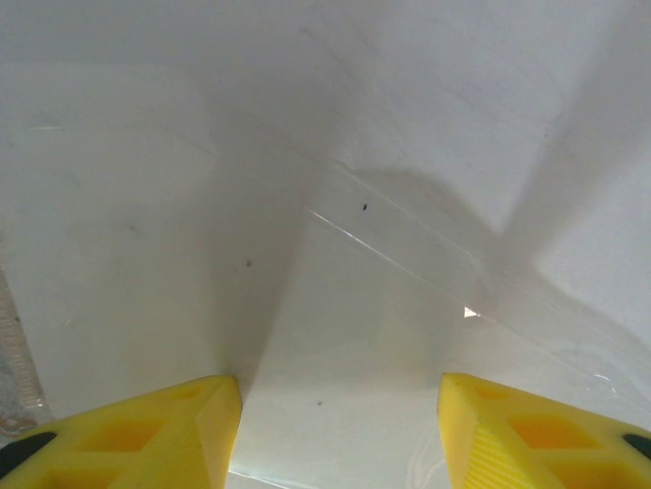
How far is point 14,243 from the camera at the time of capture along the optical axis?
76 mm

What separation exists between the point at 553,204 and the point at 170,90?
0.080m

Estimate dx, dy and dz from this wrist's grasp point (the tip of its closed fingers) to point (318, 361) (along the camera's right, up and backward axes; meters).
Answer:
(-0.004, 0.008, 0.000)

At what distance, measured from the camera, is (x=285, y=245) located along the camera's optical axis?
0.269 ft

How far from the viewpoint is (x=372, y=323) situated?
91 mm

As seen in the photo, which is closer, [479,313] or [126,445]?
[126,445]

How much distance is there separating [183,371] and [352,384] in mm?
40

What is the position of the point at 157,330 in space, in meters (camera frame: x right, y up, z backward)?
(-0.037, -0.018, -0.085)

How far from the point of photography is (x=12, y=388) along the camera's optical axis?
0.283 ft

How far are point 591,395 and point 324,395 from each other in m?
0.074

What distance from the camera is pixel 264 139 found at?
0.074 m

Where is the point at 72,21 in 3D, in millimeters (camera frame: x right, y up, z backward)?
(-42, 36, -64)

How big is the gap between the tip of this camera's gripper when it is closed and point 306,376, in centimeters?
0.8

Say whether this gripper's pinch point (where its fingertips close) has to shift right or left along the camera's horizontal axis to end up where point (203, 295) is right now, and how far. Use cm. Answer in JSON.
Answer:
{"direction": "left", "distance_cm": 2.8}

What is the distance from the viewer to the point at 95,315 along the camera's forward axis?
0.083m

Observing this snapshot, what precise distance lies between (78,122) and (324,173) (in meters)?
0.045

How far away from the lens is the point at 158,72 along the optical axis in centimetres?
6.8

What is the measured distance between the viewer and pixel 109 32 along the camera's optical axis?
2.57 inches

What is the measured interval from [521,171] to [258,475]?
0.098 meters

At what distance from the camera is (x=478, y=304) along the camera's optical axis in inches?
3.66

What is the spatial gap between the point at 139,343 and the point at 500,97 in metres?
0.090

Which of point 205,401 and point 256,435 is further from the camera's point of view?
point 256,435

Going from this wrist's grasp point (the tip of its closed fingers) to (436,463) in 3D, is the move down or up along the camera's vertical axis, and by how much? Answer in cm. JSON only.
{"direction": "down", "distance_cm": 2.5}

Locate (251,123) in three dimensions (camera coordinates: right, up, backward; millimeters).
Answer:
(-14, 22, -73)
